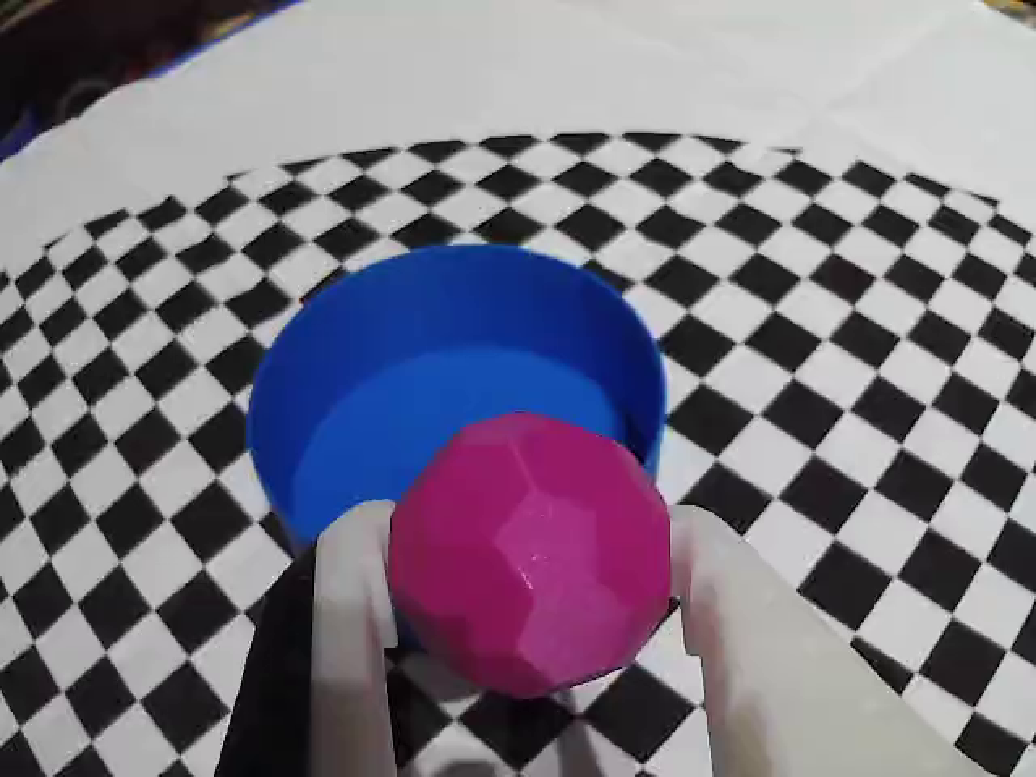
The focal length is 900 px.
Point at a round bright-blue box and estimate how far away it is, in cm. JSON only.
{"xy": [437, 340], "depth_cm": 26.2}
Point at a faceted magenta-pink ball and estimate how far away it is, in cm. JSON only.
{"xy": [530, 541], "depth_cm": 10.5}
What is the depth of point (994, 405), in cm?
25.6
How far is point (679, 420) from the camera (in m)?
0.252
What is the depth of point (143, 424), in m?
0.249
